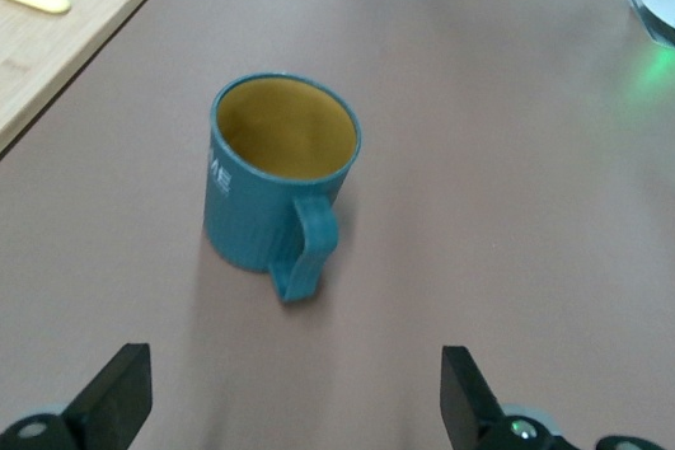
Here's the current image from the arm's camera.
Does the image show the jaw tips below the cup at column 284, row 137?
yes
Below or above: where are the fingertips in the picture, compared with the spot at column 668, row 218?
below
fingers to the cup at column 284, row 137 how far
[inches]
6.8
